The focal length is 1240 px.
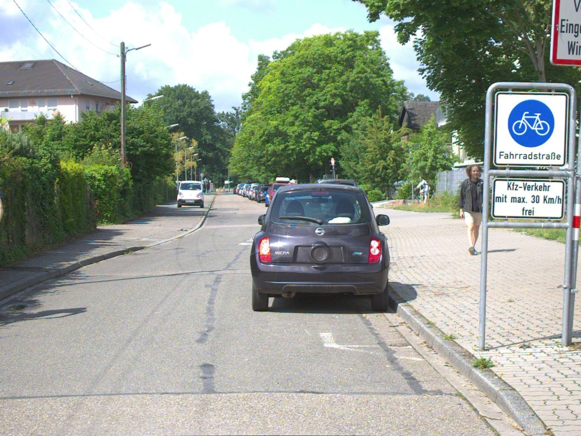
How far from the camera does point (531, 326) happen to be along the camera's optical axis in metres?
11.9

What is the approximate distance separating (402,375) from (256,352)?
183 cm

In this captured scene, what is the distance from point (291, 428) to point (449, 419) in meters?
1.05

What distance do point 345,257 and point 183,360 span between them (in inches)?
167

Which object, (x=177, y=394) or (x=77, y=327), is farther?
(x=77, y=327)

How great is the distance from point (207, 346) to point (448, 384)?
2.99 meters

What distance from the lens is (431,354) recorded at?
10971 mm

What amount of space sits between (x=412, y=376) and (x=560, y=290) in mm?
6362

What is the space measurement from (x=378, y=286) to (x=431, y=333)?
2.30 m

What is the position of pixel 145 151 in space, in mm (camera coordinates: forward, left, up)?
(58456, 6849, 3117)

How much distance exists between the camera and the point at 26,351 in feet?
37.5

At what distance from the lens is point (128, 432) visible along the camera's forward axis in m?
7.49

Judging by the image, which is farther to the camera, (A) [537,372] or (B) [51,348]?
(B) [51,348]

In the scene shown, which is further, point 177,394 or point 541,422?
point 177,394

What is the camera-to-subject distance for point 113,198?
4773 centimetres

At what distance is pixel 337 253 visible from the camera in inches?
568

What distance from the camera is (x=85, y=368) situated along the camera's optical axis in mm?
10107

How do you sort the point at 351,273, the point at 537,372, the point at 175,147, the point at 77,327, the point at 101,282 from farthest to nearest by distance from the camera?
the point at 175,147, the point at 101,282, the point at 351,273, the point at 77,327, the point at 537,372

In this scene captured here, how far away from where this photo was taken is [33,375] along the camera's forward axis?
9.85m

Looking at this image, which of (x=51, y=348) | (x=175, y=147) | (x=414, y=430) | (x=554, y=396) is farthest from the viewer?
(x=175, y=147)

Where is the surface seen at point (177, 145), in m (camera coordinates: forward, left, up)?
(60.86, 5.54, 3.53)

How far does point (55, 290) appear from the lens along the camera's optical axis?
61.7ft

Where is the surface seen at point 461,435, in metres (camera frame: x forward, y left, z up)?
(7.45, -1.02, -1.29)
